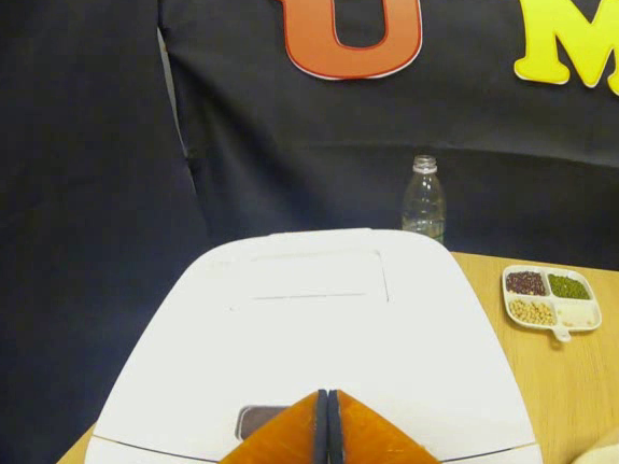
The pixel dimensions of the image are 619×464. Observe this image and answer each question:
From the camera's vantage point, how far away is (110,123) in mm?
595

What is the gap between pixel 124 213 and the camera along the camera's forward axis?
0.668 metres

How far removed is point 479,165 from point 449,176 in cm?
6.5

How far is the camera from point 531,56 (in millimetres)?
454

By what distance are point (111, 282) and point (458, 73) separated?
0.846 m

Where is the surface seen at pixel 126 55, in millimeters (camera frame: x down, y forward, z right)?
(-435, 570, -400)

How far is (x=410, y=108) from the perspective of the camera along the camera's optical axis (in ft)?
1.936

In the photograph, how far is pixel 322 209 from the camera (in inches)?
28.96

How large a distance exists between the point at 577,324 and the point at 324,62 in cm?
66.5

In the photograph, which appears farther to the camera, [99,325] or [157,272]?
[157,272]

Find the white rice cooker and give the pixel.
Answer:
[311,339]

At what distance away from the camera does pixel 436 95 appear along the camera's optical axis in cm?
56.3

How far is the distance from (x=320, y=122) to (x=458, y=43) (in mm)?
324

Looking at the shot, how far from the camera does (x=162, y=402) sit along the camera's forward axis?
6.45 inches

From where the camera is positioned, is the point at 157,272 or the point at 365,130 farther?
the point at 157,272

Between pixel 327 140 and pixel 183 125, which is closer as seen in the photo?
pixel 327 140

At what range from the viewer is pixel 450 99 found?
55.7 centimetres

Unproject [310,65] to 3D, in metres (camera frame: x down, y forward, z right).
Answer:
(-0.377, 0.611, -0.006)
